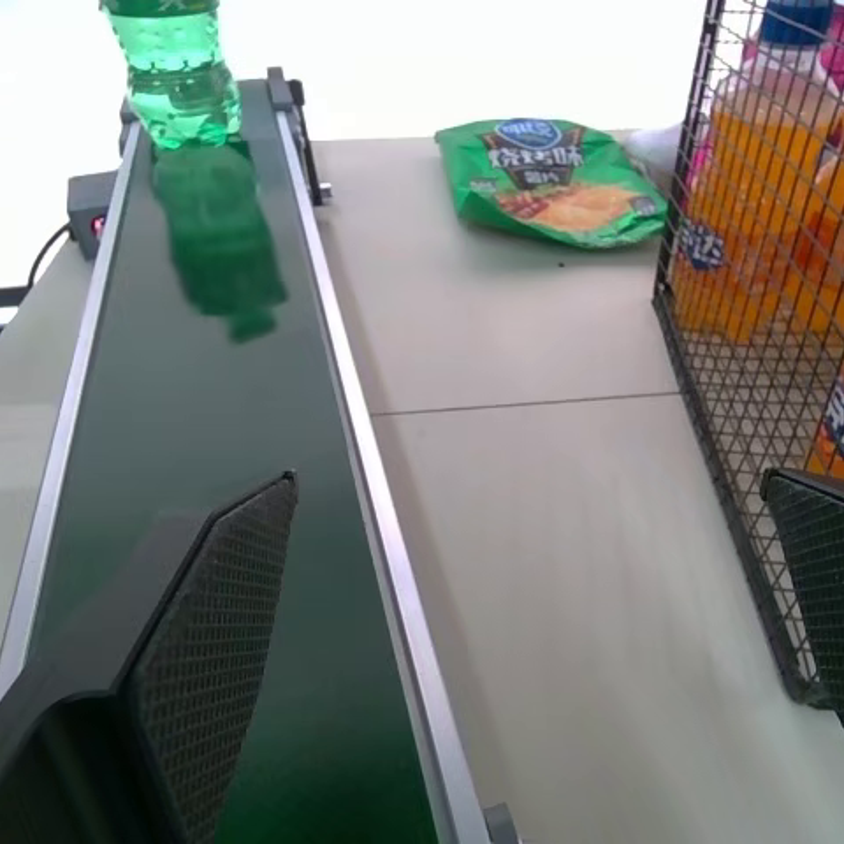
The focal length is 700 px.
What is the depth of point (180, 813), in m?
0.06
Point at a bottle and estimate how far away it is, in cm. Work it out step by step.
Pixel: (180, 83)
Endpoints: (129, 80), (223, 58)
Size in the image = sqrt((223 - 129)^2 + (80 - 58)^2) = 97 px
Physical size: about 5.7 cm
Depth = focal length * physical size / size in the image = 700 * 5.7 / 97 = 41.1 cm
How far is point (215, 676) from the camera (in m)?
0.07
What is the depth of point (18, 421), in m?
0.34
